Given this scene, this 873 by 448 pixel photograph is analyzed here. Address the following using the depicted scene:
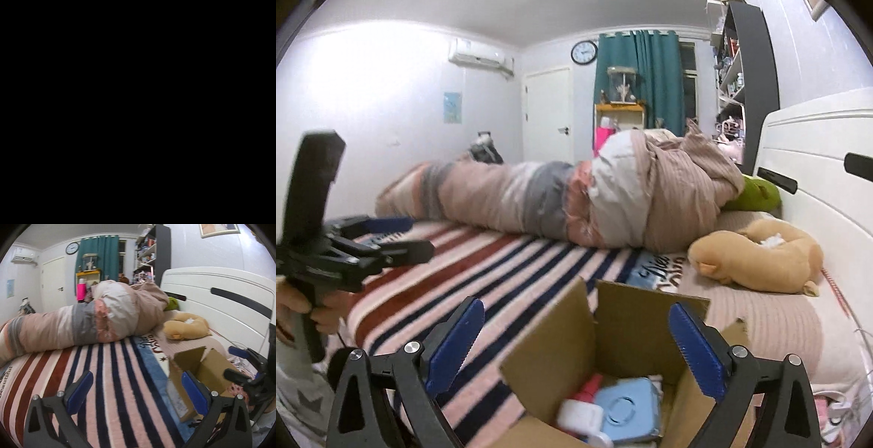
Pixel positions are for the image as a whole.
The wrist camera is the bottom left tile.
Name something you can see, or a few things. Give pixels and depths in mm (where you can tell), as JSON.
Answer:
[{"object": "white headboard", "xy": [224, 296]}, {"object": "striped blanket", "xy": [110, 370], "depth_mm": 451}]

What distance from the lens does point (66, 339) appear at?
1.673 ft

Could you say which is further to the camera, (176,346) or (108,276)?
(108,276)

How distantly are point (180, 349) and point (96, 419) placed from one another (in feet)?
1.522

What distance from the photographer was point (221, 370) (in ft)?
0.820

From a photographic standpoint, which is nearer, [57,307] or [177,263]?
[177,263]

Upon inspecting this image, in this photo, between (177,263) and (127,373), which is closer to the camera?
(127,373)

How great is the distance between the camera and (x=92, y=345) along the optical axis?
2.075 ft

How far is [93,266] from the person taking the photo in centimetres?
200.7

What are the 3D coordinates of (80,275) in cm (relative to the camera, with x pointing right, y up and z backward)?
(-144.4, 164.4, -197.9)

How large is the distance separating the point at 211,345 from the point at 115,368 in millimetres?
487

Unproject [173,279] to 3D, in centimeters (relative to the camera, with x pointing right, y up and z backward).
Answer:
(42.9, 73.8, -107.2)

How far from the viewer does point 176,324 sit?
556 millimetres

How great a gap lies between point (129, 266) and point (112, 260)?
0.527 meters

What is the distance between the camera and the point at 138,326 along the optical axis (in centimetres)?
66.7

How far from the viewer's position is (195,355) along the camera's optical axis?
0.306 metres

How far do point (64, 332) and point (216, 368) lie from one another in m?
0.720

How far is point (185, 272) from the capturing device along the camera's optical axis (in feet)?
2.840
